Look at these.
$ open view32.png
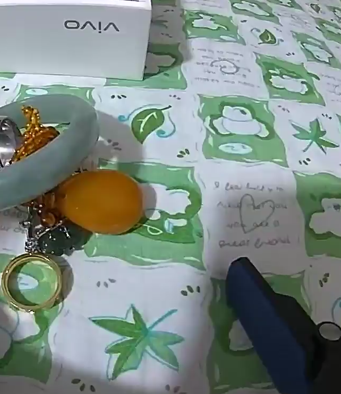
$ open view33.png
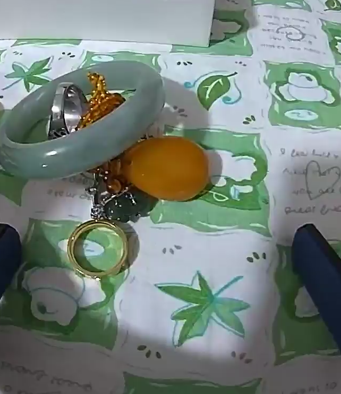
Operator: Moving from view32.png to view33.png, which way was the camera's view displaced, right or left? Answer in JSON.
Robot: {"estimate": "left"}
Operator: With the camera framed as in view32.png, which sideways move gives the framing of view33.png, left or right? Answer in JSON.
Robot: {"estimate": "left"}
